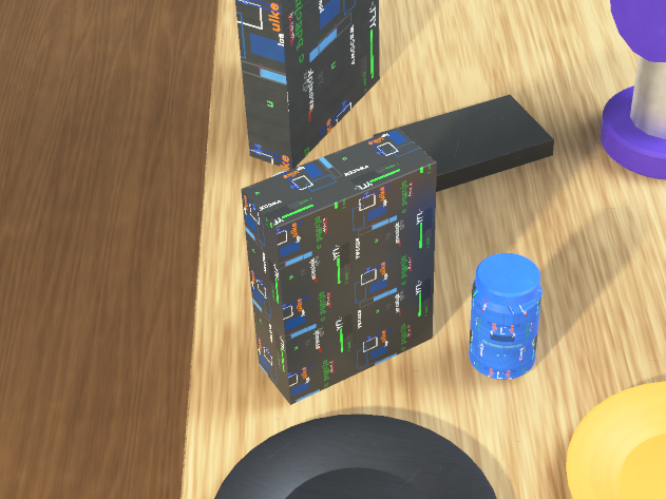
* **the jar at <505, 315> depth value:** 1.15 meters.
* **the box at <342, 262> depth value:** 1.12 meters.
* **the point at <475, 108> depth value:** 1.49 meters.
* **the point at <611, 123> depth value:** 1.44 meters.
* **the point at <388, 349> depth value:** 1.22 meters.
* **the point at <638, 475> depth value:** 1.11 meters.
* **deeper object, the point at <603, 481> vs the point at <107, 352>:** The point at <107, 352>.
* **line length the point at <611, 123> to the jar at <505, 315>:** 0.39 meters.
